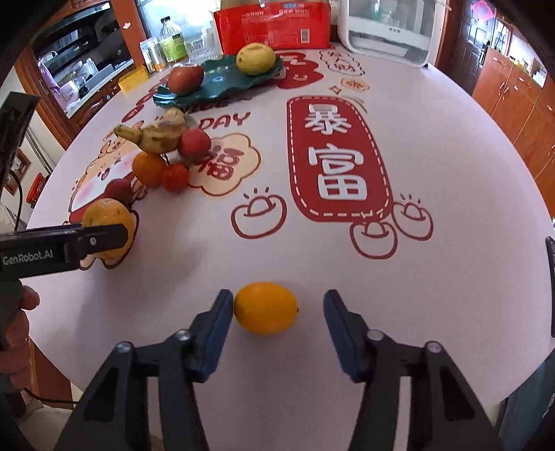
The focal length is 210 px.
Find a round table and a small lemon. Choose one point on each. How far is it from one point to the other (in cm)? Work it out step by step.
Round table: pixel (434, 155), depth ~ 18.7 cm
Small lemon: pixel (265, 307), depth ~ 11.2 cm
Difference in the image plane ~ 23.5 cm
Depth difference = 18.7 - 11.2 = 7.5 cm
Total distance = sqrt(difference in the image plane**2 + depth difference**2) = sqrt(23.5**2 + 7.5**2) = 24.7 cm
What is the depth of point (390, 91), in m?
0.259
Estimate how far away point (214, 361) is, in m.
0.072
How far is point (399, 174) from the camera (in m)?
0.176
